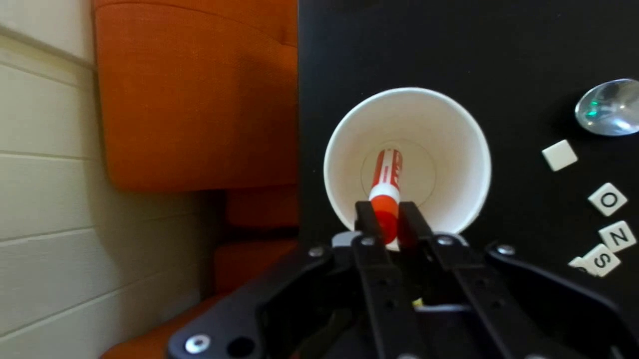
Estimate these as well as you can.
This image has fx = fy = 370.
Depth of the spot at (500, 62) from the viewer in mm? No need to be exact.
297
Estimate the true distance between the spot at (6, 29) and the spot at (55, 314). In mm, please. No need to be exact.
284
I need to know: is the spot at (6, 29) over 490 millimeters from the camera?
no
What's the camera depth reading for the spot at (182, 43) in mm? No need to be exact.
407
how far between the spot at (182, 43) and the spot at (361, 338)
In mm, please. No need to be exact.
408
Range to the spot at (115, 155) in mm? No need to be exact.
404
